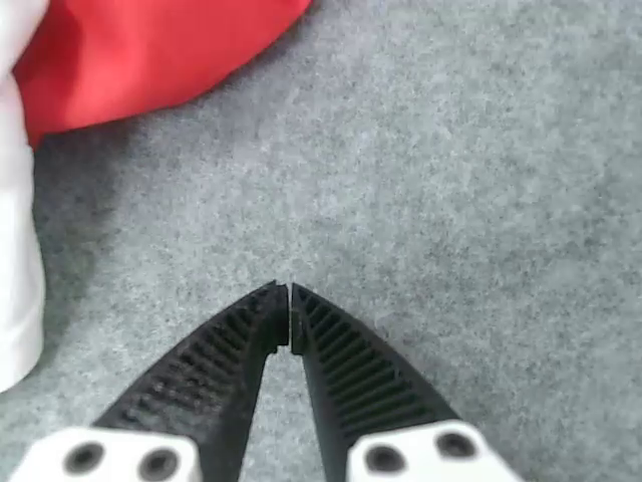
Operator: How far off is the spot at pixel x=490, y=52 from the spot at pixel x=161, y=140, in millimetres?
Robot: About 106 millimetres
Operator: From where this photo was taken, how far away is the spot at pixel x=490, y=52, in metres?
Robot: About 0.137 metres
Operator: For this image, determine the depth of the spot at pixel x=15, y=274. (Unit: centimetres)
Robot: About 13.0 centimetres
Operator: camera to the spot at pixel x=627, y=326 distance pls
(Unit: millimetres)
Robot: About 127 millimetres
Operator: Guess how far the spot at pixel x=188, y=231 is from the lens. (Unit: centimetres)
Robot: About 14.5 centimetres
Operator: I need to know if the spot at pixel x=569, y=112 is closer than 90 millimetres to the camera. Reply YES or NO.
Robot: NO
